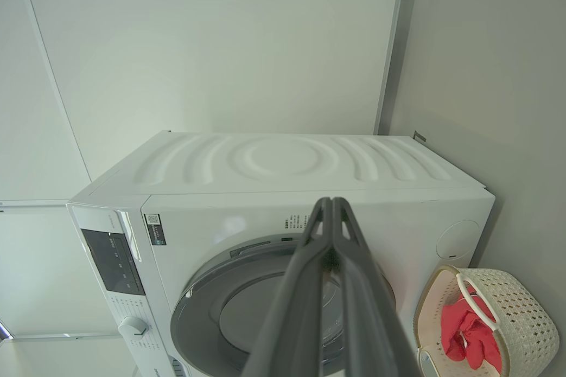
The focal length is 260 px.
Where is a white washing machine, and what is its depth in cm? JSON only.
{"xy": [191, 216], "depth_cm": 46.4}
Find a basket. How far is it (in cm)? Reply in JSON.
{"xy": [526, 335], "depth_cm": 38.6}
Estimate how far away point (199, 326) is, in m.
0.538
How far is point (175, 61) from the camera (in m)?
0.844
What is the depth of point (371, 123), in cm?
102.3
